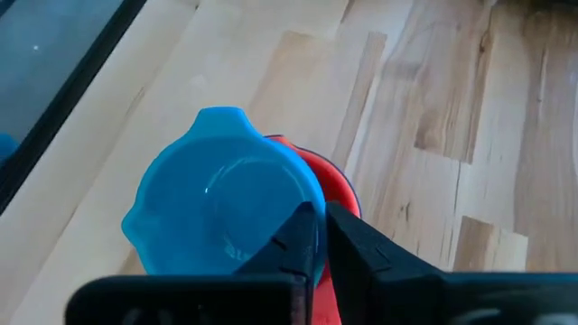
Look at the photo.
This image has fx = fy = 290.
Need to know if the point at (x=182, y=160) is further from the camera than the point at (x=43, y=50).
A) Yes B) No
B
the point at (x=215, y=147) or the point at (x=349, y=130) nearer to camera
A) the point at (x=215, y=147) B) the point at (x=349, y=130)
A
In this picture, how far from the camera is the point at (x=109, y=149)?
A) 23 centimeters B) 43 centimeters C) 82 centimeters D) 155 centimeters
A
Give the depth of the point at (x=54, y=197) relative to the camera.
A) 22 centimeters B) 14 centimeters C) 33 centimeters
A
